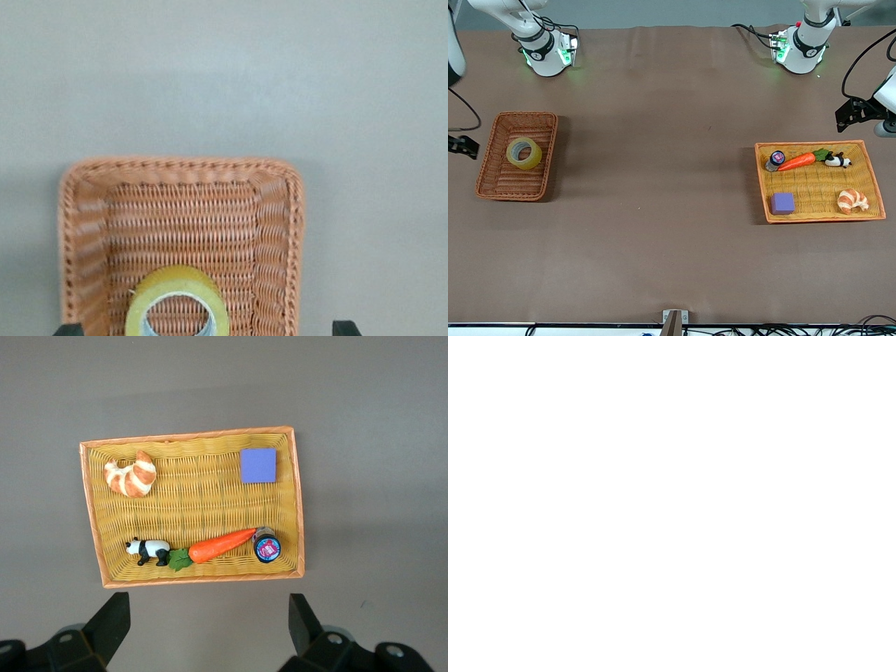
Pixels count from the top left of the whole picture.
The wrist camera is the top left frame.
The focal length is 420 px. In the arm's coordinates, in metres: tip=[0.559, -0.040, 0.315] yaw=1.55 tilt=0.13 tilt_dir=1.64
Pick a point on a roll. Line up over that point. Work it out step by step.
Roll: at (179, 320)
Where the gripper would land: (188, 201)
Offset right in the image ≈ -0.015 m
Offset up in the image ≈ -0.138 m
Image right, in the arm's axes = (cos(yaw), sin(yaw)) = (cos(1.55), sin(1.55)) = (0.021, 1.000)
Image up, in the arm's axes = (-sin(yaw), cos(yaw)) = (-1.000, 0.021)
Move = offset right * image right + offset up * image up = -0.015 * (0.021, 1.000) + (-0.138) * (-1.000, 0.021) = (0.138, -0.018) m
Goal = tip + move = (0.559, -0.040) + (0.138, -0.018) = (0.697, -0.058) m
Distance to move = sqrt(0.138^2 + (-0.018)^2) = 0.139 m
Lined up before the move (within 0.02 m)? 0.139 >= 0.02, so no
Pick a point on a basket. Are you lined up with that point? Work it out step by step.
Basket: at (92, 239)
Where the gripper would land: (188, 201)
Offset right in the image ≈ -0.100 m
Offset up in the image ≈ -0.034 m
Image right, in the arm's axes = (cos(yaw), sin(yaw)) = (cos(1.55), sin(1.55)) = (0.021, 1.000)
Image up, in the arm's axes = (-sin(yaw), cos(yaw)) = (-1.000, 0.021)
Move = offset right * image right + offset up * image up = -0.100 * (0.021, 1.000) + (-0.034) * (-1.000, 0.021) = (0.032, -0.101) m
Goal = tip + move = (0.559, -0.040) + (0.032, -0.101) = (0.591, -0.141) m
Distance to move = sqrt(0.032^2 + (-0.101)^2) = 0.106 m
Lined up (within 0.02 m)? 0.106 >= 0.02, so no
